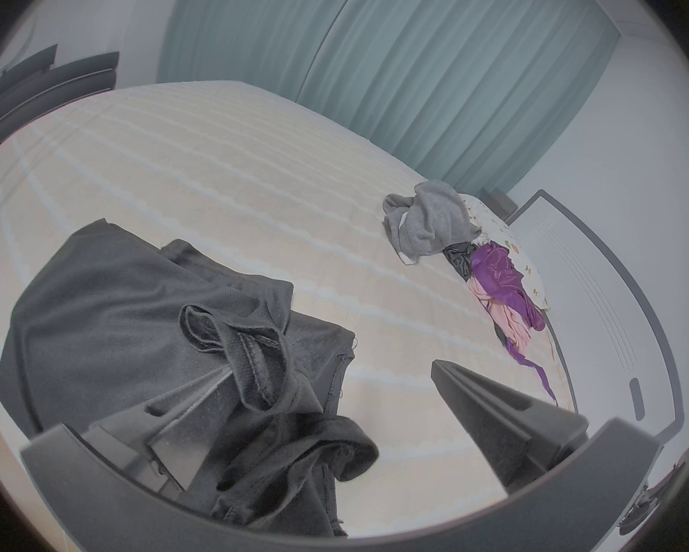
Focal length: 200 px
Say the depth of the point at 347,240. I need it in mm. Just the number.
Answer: 301
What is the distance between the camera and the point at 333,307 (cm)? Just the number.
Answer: 22
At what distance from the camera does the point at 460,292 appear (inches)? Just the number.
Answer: 15
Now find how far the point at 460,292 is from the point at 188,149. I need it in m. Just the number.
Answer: 0.59
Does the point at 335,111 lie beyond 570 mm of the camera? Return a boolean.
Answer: true
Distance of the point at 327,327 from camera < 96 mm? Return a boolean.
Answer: false
